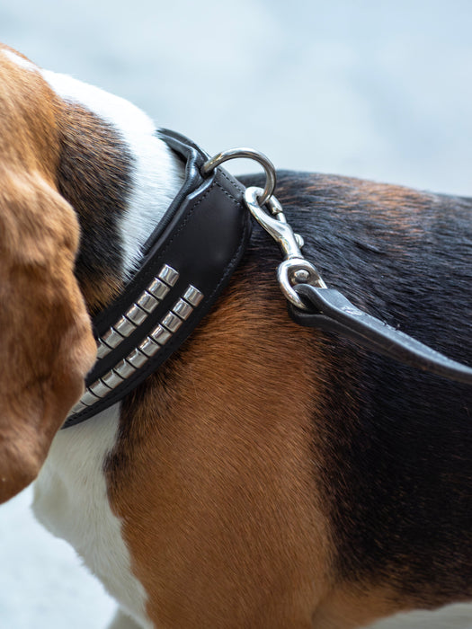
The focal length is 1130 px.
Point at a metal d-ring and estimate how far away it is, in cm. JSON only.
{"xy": [245, 155], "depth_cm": 57.8}
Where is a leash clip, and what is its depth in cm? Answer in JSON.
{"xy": [287, 245], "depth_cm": 55.9}
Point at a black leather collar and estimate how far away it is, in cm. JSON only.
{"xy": [168, 281], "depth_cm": 54.4}
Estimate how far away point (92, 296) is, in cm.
54.7
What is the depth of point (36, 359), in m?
0.495
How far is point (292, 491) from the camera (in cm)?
57.1
